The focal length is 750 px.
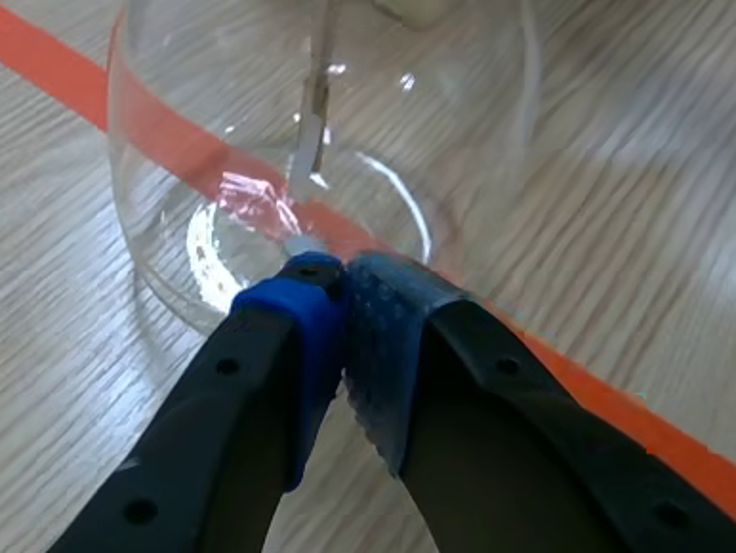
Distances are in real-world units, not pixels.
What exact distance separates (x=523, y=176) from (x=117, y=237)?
12.3cm

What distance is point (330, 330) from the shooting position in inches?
4.55

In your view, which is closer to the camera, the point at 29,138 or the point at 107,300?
the point at 107,300

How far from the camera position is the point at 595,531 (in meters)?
0.071

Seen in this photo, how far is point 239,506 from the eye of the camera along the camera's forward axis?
0.080m

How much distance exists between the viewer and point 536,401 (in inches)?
3.34

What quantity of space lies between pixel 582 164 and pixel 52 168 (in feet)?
0.530

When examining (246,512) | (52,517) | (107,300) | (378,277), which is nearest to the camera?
(246,512)

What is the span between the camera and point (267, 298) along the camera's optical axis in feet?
0.351

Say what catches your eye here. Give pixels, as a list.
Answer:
- flask (319,107)

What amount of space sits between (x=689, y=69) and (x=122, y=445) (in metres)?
0.232

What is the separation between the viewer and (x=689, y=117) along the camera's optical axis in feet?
0.863

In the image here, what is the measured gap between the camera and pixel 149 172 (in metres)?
0.194

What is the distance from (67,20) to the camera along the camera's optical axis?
9.71 inches

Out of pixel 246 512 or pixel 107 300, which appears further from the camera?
pixel 107 300

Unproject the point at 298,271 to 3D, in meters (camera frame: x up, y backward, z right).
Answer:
(0.001, -0.118, -0.011)

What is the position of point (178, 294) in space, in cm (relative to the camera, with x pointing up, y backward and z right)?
(-0.4, -18.0, -4.6)
